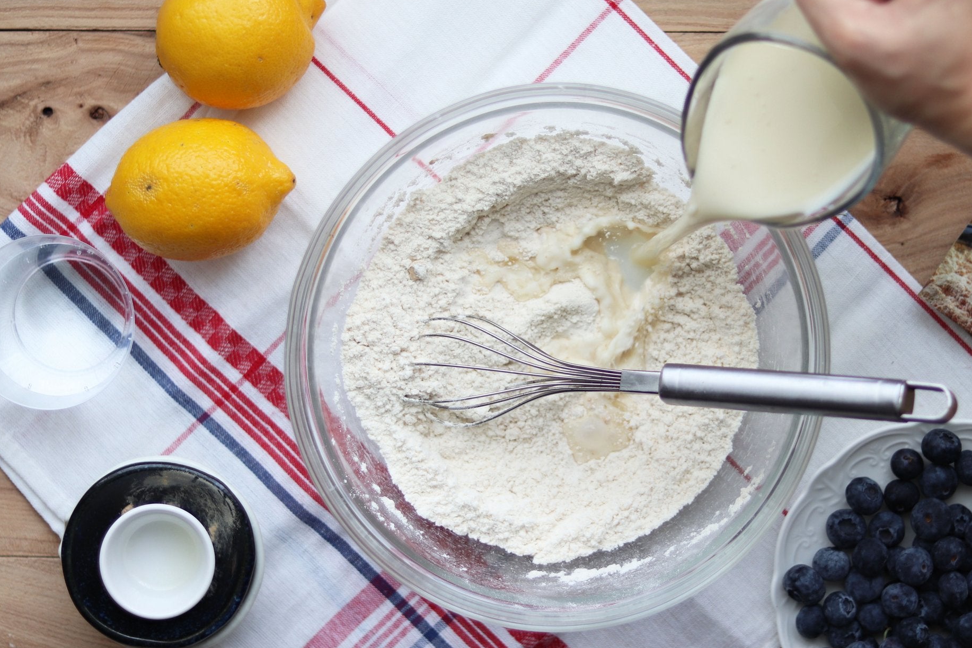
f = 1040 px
500 millimeters wide hole, the clear glass bowl at column 492, row 566 pass or not
A: No
B: Yes
B: Yes
Give me the width of the yellow lemon at column 196, row 188, please.
A: 56 millimeters
B: 37 millimeters
A: 56 millimeters
Checking: how far is the yellow lemon at column 196, row 188 from the clear glass bowl at column 492, row 566?
A: 201 millimeters
B: 630 millimeters
C: 295 millimeters
D: 431 millimeters
A: 201 millimeters
